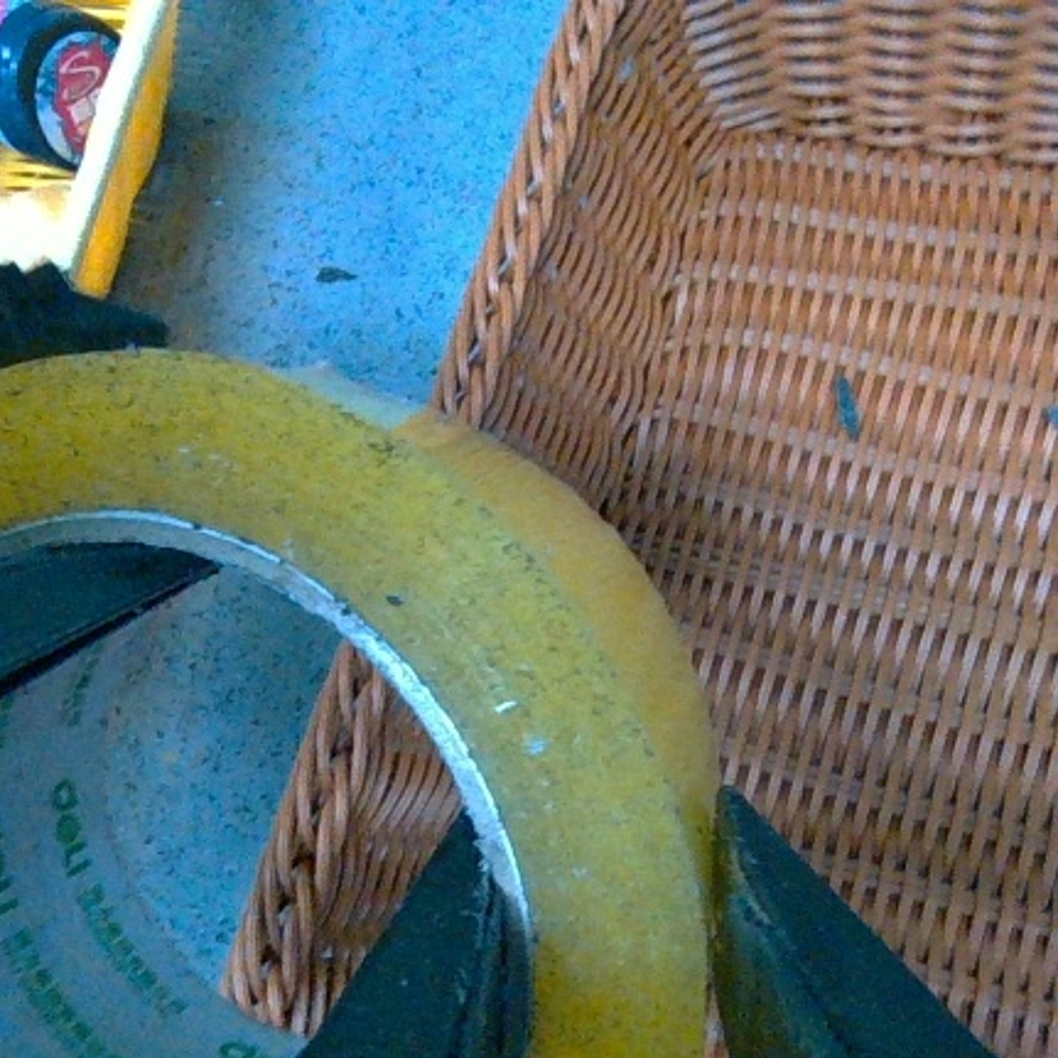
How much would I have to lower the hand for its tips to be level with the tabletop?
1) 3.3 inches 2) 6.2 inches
2
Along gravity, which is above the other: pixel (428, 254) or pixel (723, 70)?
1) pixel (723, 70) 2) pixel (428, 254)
1
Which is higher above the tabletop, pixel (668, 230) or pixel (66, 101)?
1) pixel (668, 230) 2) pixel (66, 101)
2
